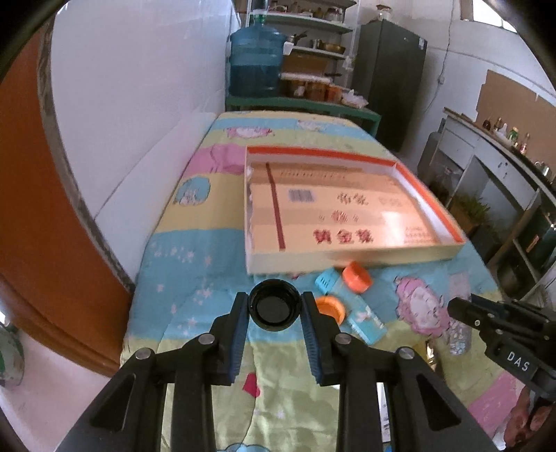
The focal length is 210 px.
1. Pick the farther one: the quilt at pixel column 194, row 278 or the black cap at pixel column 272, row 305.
the quilt
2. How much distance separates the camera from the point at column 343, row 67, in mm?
About 1450 mm from the camera.
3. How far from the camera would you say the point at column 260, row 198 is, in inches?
About 10.7 in from the camera.
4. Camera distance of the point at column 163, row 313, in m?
I'd estimate 0.161 m.
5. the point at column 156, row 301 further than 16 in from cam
no
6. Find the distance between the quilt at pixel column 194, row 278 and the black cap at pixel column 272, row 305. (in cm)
10.0 cm or so.
